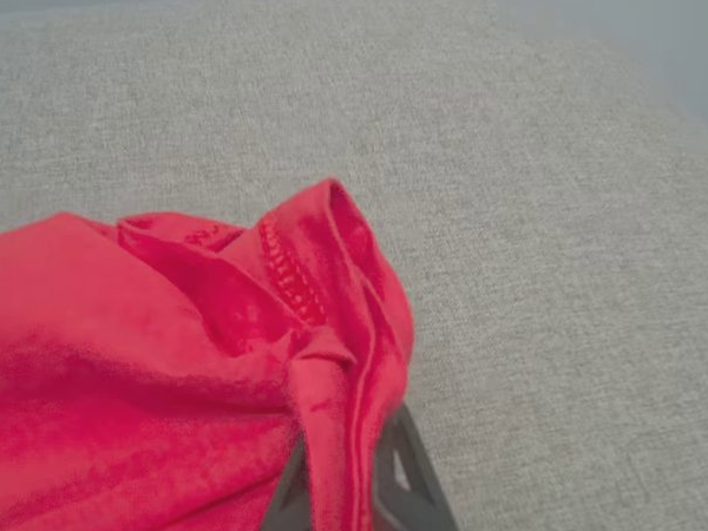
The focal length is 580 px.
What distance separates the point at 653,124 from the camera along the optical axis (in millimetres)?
246

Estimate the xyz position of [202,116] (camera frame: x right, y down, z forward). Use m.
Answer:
(-0.055, -0.053, 0.220)

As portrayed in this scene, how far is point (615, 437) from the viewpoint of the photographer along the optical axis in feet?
0.490

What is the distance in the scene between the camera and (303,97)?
23.2 cm

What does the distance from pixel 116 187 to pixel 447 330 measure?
0.114 m

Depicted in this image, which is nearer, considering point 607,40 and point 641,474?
point 641,474

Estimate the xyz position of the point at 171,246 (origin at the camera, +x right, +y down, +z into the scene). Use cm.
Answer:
(-4.5, -0.4, 14.5)

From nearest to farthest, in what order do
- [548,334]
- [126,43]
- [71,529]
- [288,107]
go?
[71,529] → [548,334] → [288,107] → [126,43]

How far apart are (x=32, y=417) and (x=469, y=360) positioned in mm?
109

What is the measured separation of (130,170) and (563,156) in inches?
6.02

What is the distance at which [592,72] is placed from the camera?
26.5 centimetres

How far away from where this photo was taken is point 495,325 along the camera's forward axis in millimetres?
169

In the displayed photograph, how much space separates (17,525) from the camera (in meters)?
0.110

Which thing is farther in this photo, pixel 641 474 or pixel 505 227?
pixel 505 227

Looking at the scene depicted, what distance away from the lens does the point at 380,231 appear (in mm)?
188

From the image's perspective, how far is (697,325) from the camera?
0.179 meters

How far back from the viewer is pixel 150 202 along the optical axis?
0.616ft

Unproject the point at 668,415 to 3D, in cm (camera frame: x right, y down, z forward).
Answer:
(8.7, 4.1, 15.6)

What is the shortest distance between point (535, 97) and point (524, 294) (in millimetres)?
105

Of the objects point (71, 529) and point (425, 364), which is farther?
point (425, 364)

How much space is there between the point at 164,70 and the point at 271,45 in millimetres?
46

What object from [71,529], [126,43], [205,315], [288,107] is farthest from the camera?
[126,43]

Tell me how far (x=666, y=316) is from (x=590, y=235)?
36 mm
